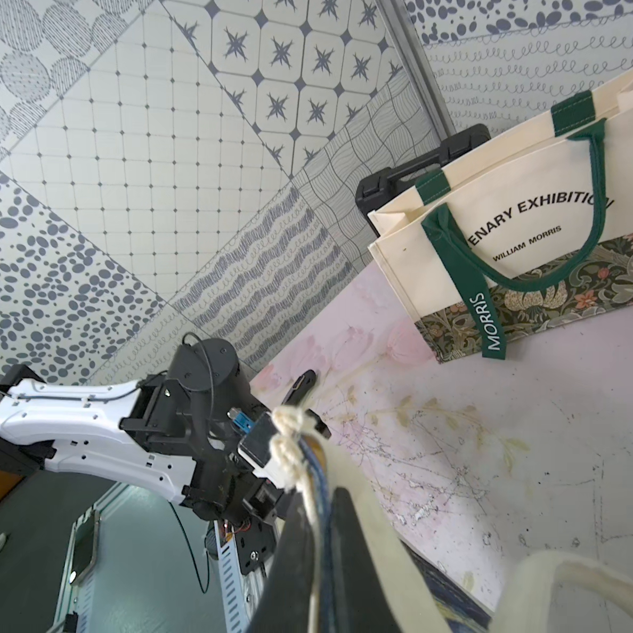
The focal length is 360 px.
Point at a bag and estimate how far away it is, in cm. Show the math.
Position in the image: (570, 214)
Opposite edges: (519, 125), (610, 309)
Size in pixels = √((610 − 519)² + (309 − 125)²) = 205 px
Physical size ≈ 25.9 cm
Depth = focal length × physical size ÷ size in pixels = 360 × 25.9 ÷ 205 = 45.5 cm
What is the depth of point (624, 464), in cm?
38.5
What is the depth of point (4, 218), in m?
0.594
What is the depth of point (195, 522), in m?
0.709
